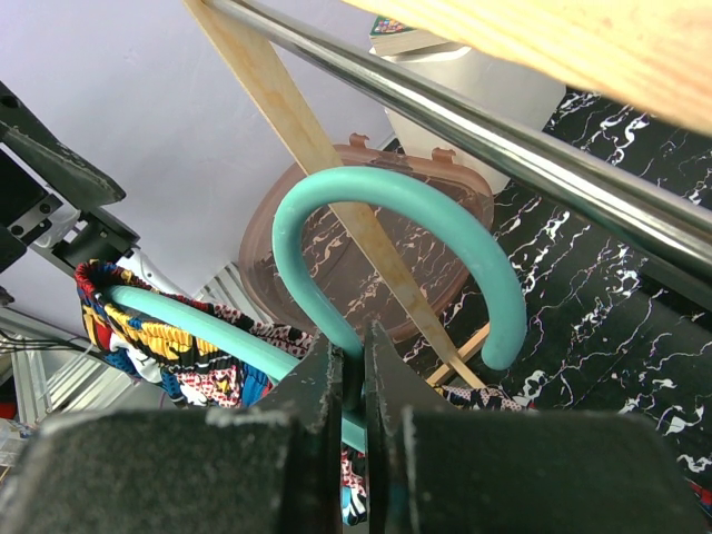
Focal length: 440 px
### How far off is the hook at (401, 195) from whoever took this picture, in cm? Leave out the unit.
7.8

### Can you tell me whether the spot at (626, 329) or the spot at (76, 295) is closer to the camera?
spot at (626, 329)

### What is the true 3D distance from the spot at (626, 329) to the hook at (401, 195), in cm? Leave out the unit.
59.8

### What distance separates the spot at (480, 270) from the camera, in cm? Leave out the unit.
8.3

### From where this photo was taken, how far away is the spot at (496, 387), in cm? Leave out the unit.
59.2

